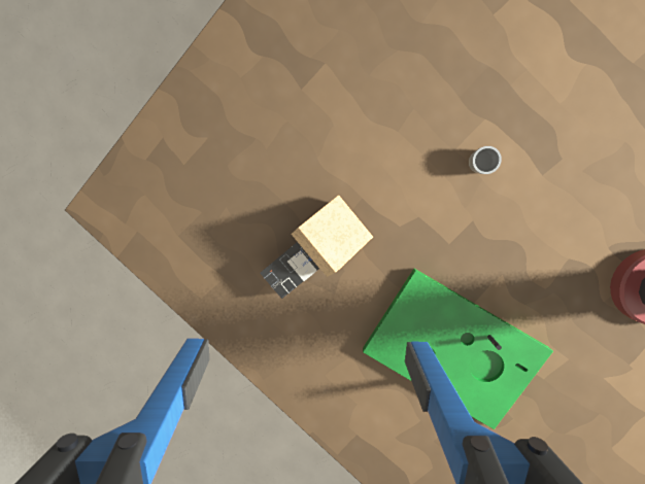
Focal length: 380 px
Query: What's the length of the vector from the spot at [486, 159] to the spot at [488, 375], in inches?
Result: 10.6
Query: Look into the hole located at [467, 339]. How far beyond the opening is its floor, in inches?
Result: 0.3
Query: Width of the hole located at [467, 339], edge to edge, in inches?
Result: 0.7
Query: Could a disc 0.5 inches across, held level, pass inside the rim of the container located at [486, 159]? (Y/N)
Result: Y
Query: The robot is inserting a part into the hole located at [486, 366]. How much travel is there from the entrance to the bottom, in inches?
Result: 0.3
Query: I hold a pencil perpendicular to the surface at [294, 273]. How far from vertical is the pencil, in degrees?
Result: 0
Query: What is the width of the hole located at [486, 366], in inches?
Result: 1.7
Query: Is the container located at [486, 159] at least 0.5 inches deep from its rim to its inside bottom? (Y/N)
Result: Y
